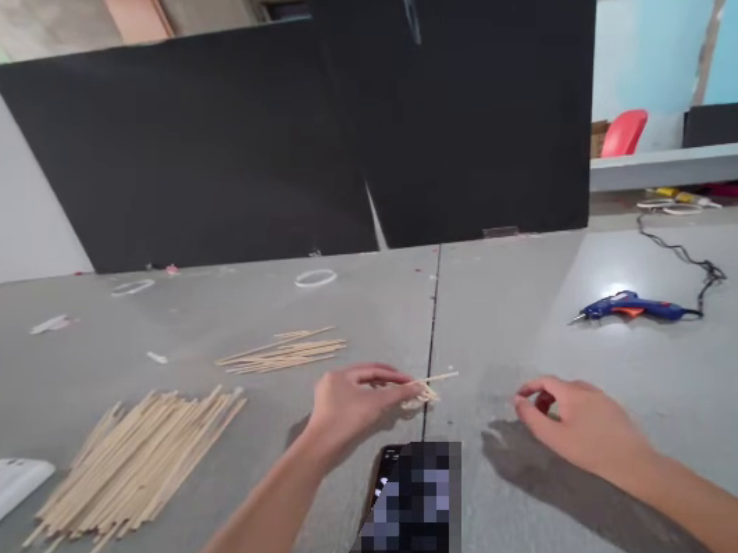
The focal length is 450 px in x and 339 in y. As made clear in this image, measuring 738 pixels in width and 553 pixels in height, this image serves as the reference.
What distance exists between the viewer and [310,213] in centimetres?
104.2

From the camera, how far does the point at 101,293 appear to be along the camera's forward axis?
44.61 inches

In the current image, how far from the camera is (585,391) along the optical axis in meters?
0.365

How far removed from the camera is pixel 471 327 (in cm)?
66.0

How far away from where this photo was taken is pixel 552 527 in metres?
0.332

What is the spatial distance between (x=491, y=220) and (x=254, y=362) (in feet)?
2.037

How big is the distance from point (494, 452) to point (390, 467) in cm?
10.6

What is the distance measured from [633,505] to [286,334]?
0.571m

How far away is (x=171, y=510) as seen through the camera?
0.455m

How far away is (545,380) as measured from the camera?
16.14 inches

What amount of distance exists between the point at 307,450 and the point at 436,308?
1.372 feet

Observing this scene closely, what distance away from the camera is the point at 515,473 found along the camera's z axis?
0.392m

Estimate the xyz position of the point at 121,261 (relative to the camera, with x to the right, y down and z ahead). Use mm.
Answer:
(-608, -43, 1252)

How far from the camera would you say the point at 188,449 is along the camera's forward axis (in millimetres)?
524

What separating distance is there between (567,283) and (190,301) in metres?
0.737

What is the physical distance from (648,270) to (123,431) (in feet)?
2.723

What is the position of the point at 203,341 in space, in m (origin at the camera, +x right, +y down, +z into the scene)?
(-0.272, 0.148, 0.799)

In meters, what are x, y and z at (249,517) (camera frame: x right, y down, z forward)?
(-0.089, 0.242, 0.337)
